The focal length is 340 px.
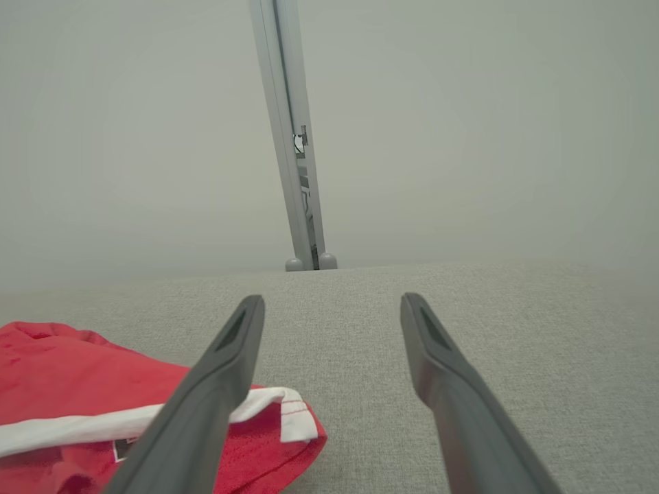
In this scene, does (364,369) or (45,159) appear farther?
(45,159)

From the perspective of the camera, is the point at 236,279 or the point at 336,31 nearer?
the point at 236,279

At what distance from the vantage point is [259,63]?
590 millimetres

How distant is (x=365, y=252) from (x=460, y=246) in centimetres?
20.1

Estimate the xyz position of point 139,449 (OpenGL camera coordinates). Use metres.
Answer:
(-0.034, -0.036, -0.056)

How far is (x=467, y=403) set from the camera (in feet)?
0.220

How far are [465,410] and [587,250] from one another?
0.815 m

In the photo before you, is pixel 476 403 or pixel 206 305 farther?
pixel 206 305

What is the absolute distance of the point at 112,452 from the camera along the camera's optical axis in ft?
0.494

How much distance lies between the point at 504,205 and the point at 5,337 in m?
0.739

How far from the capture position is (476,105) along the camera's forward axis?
60.1 cm

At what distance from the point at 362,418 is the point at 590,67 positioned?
67.0 centimetres

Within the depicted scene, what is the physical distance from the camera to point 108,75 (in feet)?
1.970

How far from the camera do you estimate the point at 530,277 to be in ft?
1.231

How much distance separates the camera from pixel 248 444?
155 millimetres

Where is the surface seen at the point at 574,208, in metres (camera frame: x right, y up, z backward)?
(0.479, 0.076, -0.665)

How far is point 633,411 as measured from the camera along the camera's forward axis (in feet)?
0.689

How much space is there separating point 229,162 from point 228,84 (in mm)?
133

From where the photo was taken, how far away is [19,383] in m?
0.194

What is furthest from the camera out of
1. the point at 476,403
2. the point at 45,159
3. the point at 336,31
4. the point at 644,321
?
the point at 45,159

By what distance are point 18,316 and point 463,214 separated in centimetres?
72.3

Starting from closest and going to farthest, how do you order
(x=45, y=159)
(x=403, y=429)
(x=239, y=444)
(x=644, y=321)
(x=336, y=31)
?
(x=239, y=444) → (x=403, y=429) → (x=644, y=321) → (x=336, y=31) → (x=45, y=159)

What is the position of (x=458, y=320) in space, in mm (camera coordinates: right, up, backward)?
(118, -68, -307)
